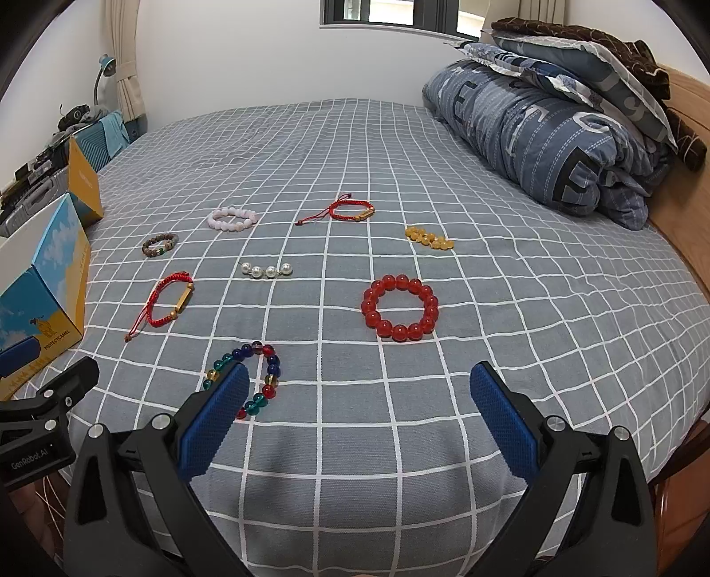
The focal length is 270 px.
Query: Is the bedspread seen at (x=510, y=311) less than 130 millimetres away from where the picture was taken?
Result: No
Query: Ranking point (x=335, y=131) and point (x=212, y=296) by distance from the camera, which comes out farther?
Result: Point (x=335, y=131)
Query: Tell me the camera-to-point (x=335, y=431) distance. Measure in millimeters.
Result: 165 millimetres
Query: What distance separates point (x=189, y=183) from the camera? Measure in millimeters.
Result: 492 millimetres
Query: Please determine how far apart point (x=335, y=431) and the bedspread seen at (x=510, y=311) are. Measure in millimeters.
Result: 202 millimetres
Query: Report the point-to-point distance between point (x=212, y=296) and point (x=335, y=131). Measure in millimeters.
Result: 744 millimetres
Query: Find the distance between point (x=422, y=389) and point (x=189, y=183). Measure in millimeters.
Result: 612 millimetres
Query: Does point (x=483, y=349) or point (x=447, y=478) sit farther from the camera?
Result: Point (x=483, y=349)
